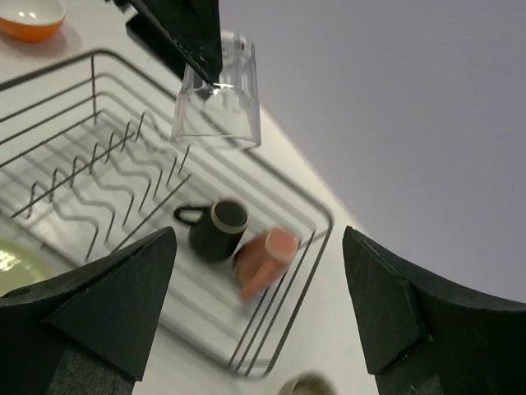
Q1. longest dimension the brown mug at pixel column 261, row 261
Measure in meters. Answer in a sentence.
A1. At full length, the brown mug at pixel column 261, row 261 measures close to 0.096 m.

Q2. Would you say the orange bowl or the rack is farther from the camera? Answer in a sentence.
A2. Comparing how far the orange bowl and the rack are from the camera, the farther is the orange bowl.

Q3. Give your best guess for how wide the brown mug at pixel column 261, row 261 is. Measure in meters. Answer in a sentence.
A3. The width of the brown mug at pixel column 261, row 261 is 0.059 m.

